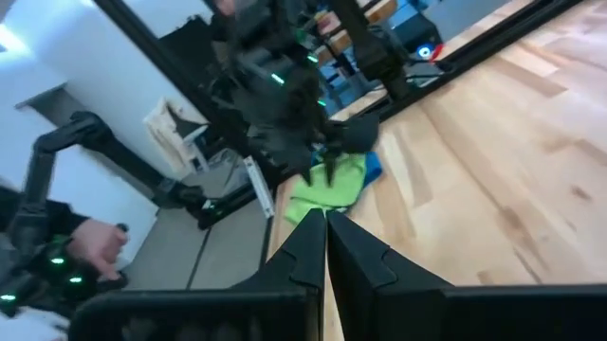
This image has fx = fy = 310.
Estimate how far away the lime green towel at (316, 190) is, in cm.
60.4
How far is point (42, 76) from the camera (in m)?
3.828
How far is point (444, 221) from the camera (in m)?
0.396
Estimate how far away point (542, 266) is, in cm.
29.1
